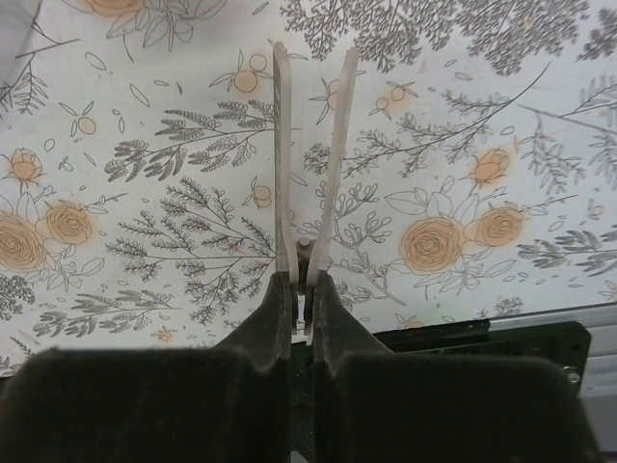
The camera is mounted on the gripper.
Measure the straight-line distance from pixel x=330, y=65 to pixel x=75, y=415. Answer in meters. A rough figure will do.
0.19
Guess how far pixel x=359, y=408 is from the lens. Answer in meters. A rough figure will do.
0.03
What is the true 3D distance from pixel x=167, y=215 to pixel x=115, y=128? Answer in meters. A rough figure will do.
0.05
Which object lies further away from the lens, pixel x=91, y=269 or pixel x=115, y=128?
pixel x=91, y=269
